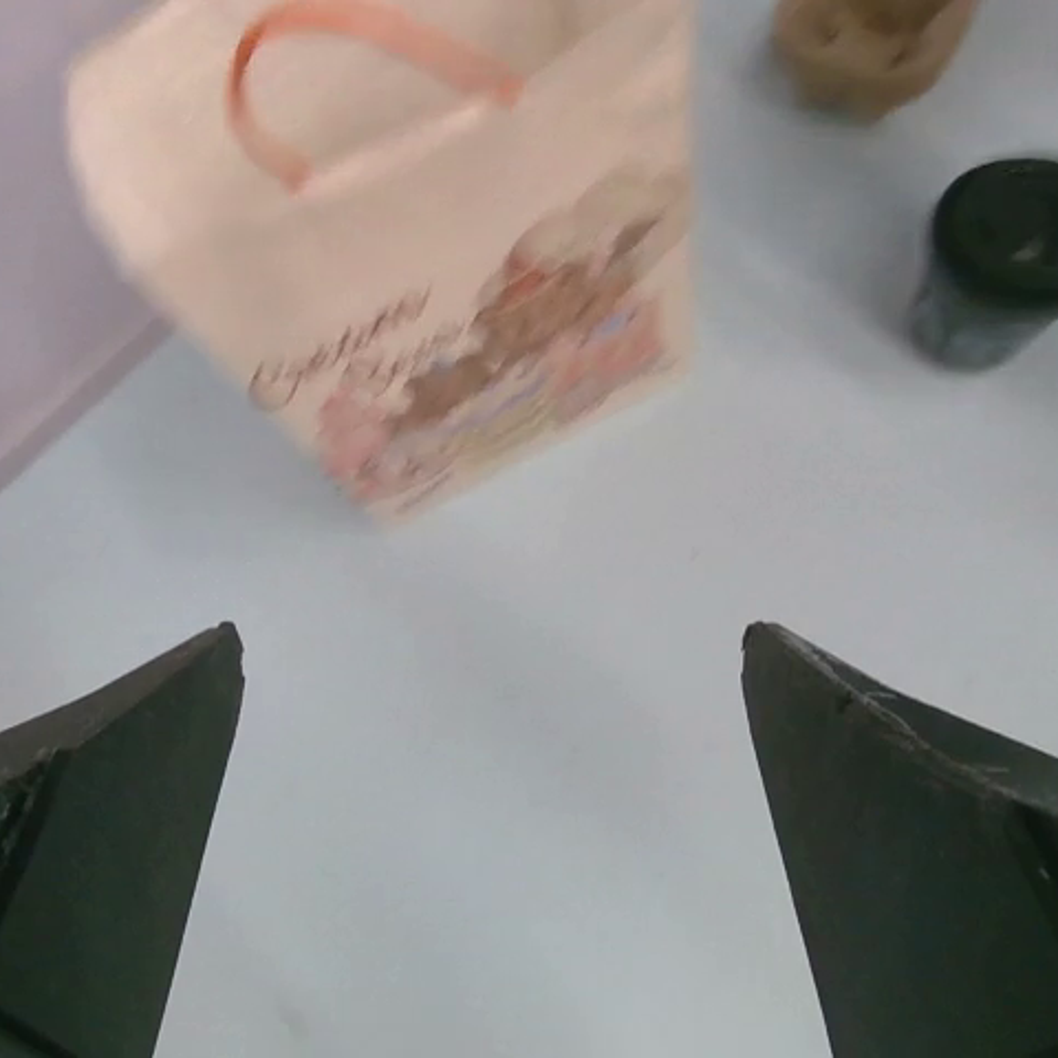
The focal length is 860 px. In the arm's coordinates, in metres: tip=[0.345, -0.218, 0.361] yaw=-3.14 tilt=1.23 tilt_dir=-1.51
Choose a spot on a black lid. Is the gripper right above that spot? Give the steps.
Black lid: at (1028, 232)
Spot straight below the gripper: (605, 777)
Gap right in the picture ≈ 0.218 m
Gap up in the picture ≈ 0.240 m
Picture right, in the arm's axes = (cos(yaw), sin(yaw)) = (cos(-3.14), sin(-3.14)) = (-1.000, -0.002)
Picture up, in the arm's axes = (-sin(yaw), cos(yaw)) = (0.002, -1.000)
Move = gap right × picture right + gap up × picture up = 0.218 × (-1.000, -0.002) + 0.240 × (0.002, -1.000) = (-0.218, -0.240) m
New position = tip + move = (0.345, -0.218) + (-0.218, -0.240) = (0.127, -0.458) m
Distance to move = √((-0.218)² + (-0.240)²) = 0.324 m
Lined up (within 0.02 m)? 0.324 ≥ 0.02, so no
